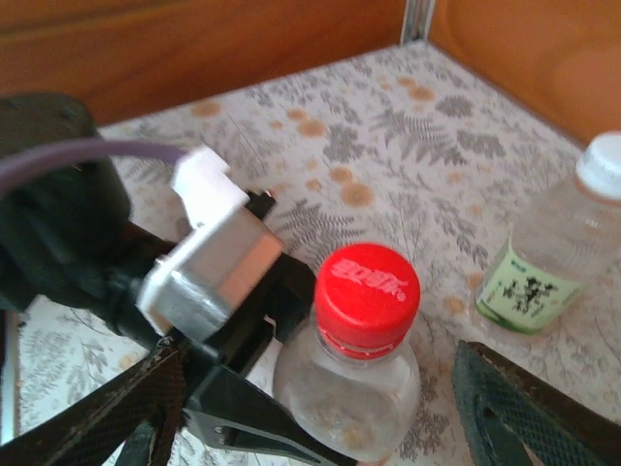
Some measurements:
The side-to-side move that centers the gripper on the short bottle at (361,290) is 0.4 inches to the right.
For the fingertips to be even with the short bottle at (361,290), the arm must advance 0.5 inches.
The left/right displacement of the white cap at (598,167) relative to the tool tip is 6.2 inches to the right.
